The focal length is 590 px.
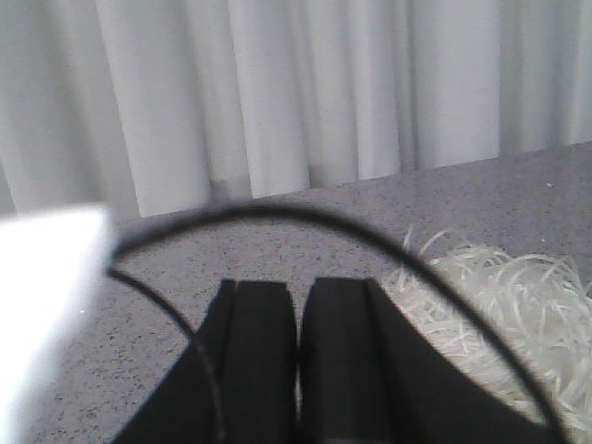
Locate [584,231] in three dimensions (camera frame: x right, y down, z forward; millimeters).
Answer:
(260, 8, 540)

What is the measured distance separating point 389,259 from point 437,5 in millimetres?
306

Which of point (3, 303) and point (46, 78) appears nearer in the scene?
point (3, 303)

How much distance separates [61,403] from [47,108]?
1.183 ft

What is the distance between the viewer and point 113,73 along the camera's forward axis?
60.7 centimetres

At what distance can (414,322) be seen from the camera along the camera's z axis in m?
0.347

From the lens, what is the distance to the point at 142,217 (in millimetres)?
694

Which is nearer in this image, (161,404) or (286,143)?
(161,404)

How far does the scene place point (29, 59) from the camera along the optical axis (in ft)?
2.058

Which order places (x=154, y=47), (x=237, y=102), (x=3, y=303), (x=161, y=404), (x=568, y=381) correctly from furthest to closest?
(x=237, y=102) → (x=154, y=47) → (x=568, y=381) → (x=3, y=303) → (x=161, y=404)

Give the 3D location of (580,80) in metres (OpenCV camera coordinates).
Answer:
(0.337, -0.168, 0.698)

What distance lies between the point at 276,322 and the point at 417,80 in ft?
2.128

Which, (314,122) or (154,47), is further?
(314,122)

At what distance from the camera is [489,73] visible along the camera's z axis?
2.193 feet

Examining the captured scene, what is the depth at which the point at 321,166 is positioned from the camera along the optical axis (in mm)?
740

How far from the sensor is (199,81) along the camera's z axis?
0.673 meters

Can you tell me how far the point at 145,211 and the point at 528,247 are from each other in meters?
0.414

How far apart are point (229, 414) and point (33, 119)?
64.8cm

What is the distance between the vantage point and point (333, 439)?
0.256 ft

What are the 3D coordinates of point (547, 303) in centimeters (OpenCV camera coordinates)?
(13.2, 4.2, 31.6)

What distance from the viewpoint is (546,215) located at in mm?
574

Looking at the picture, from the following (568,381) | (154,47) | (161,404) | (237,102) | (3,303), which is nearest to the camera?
(161,404)

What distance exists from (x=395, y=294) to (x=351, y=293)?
0.868 ft
